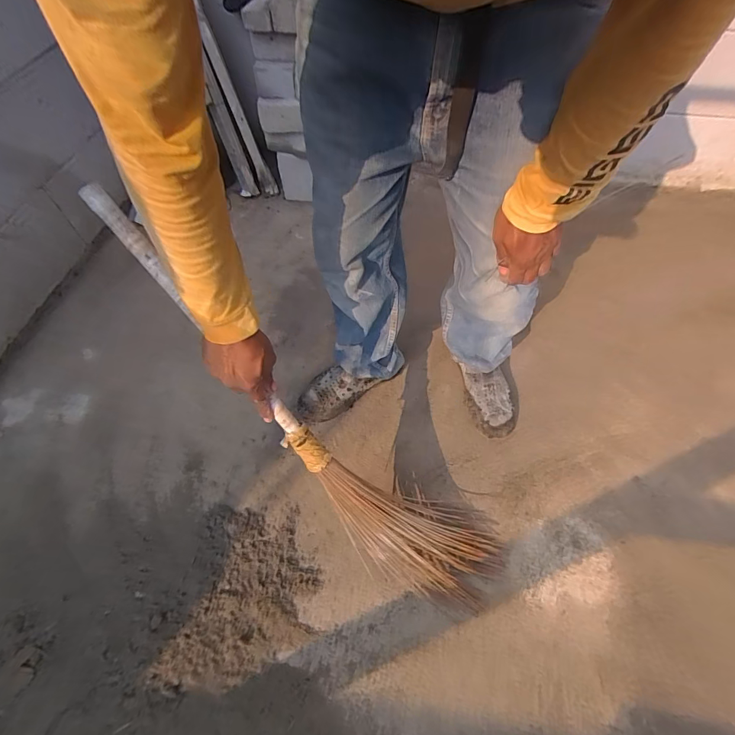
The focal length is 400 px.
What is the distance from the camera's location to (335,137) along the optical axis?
1.633 ft

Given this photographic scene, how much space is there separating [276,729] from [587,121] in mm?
924

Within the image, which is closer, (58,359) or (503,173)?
(503,173)

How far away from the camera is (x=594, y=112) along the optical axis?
14.21 inches

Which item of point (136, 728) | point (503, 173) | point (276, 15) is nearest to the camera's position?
point (503, 173)

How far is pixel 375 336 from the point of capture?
0.83m

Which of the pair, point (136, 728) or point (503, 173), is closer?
point (503, 173)

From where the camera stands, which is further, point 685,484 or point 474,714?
point 685,484

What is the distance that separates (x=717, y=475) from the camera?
87.2cm

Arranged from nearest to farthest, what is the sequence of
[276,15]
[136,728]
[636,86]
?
[636,86] < [136,728] < [276,15]

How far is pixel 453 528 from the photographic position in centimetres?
76.3

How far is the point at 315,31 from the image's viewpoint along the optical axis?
1.468 feet

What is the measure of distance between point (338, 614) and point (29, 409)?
87.7cm

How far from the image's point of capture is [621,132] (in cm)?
35.9

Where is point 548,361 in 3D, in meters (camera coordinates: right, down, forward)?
(0.479, -0.015, 1.046)

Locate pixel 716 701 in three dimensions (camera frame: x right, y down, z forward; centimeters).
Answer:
(58.2, 55.7, 66.0)

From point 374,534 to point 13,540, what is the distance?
75.8 cm

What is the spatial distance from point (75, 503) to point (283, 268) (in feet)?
2.62

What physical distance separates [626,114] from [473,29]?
0.624 feet

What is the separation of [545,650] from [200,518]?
695 mm

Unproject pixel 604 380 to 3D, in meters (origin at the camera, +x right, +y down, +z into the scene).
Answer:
(0.607, 0.034, 1.014)

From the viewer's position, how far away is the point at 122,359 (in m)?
1.03

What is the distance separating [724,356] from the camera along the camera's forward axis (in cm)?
105.2
